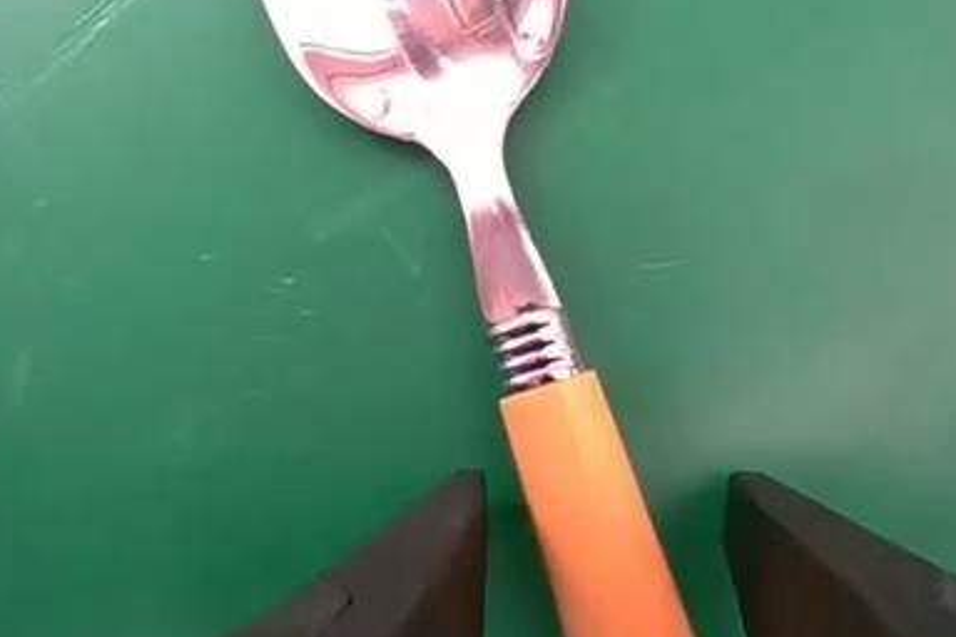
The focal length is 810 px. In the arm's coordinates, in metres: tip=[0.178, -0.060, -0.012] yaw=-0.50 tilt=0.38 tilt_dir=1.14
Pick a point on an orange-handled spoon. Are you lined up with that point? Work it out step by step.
Orange-handled spoon: pixel (479, 205)
Spot straight below the gripper: (612, 504)
Gap right in the image ≈ -0.017 m
Gap up in the image ≈ 0.040 m
Image right, in the arm's axes = (cos(yaw), sin(yaw)) = (cos(-0.50), sin(-0.50)) = (0.878, -0.479)
Image up, in the arm's axes = (-sin(yaw), cos(yaw)) = (0.479, 0.878)
Move = gap right · image right + gap up · image up = -0.017 · (0.878, -0.479) + 0.040 · (0.479, 0.878) = (0.004, 0.043) m
New position = tip + move = (0.178, -0.060) + (0.004, 0.043) = (0.182, -0.017) m
Length of the move = √(0.004² + 0.043²) = 0.043 m
Lined up (within 0.02 m)? 0.043 ≥ 0.02, so no
